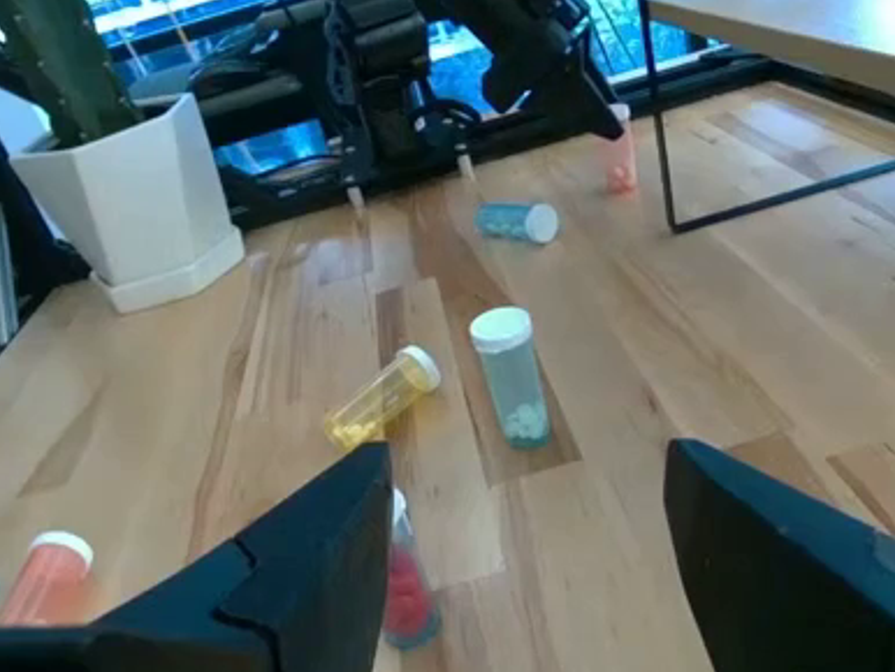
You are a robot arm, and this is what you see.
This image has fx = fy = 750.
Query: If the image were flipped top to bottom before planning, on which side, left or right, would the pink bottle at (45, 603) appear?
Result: left
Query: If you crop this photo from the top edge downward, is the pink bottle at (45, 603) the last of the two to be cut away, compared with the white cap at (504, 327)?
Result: yes
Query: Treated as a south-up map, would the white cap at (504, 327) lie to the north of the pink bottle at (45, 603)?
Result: no
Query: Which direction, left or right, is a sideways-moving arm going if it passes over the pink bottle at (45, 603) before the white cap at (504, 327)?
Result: right
